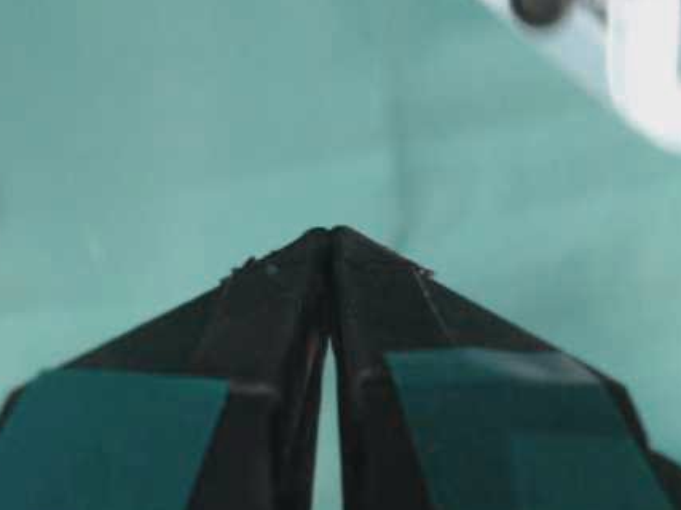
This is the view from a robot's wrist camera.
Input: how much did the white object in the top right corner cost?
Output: can't tell from a photo
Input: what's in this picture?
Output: a gripper's two dark fingers with teal patches reach over a pale green surface, with part of a blurry white object in the top right corner.
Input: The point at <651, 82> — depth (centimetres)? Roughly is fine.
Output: 28 centimetres.
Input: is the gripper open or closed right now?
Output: closed, or very nearly
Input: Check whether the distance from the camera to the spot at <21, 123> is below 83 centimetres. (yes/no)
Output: Yes.
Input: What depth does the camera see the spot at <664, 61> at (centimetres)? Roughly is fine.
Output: 28 centimetres.
